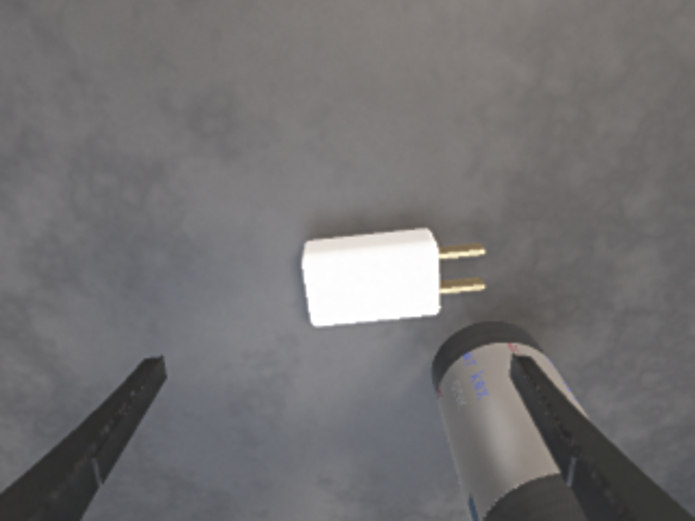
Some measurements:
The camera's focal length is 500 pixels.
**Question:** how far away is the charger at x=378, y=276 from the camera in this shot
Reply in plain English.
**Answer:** Its depth is about 0.160m.

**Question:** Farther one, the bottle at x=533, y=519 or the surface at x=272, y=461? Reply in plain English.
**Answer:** The farther one is the surface at x=272, y=461.

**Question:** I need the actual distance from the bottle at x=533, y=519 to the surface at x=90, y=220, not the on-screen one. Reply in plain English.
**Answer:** About 0.159m, straight-line.

